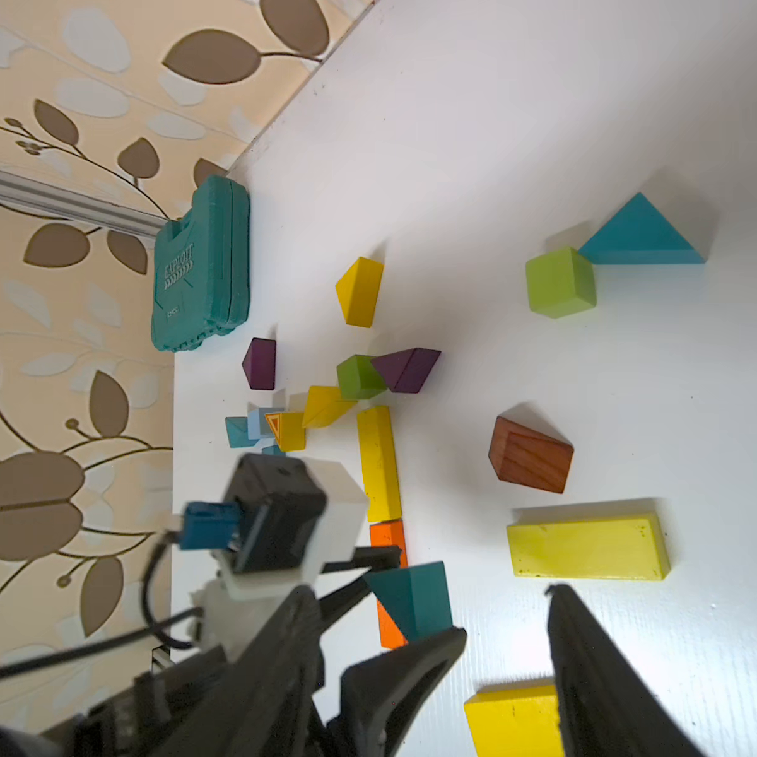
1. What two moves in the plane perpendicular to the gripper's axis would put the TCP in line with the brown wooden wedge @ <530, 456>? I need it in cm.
6.3 to the right and 7.2 down
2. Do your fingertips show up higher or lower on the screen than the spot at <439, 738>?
higher
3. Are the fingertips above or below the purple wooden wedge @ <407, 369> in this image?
below
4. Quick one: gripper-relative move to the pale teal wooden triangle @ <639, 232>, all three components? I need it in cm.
10.8 to the right, 5.0 up and 16.3 forward
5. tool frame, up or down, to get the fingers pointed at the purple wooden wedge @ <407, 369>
down
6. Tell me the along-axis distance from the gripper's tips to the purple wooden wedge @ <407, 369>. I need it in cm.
23.3
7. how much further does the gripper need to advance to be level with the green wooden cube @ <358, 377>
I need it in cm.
25.9
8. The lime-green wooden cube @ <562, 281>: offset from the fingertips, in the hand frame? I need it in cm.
7.6 to the right, 2.3 up and 17.5 forward
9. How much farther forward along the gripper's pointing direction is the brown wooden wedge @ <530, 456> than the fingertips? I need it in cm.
15.0
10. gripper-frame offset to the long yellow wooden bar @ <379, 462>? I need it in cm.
4.1 to the left, 13.7 down and 22.6 forward
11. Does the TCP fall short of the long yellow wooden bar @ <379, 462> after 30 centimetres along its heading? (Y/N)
N
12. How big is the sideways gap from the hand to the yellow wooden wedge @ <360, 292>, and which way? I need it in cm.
6.2 to the left
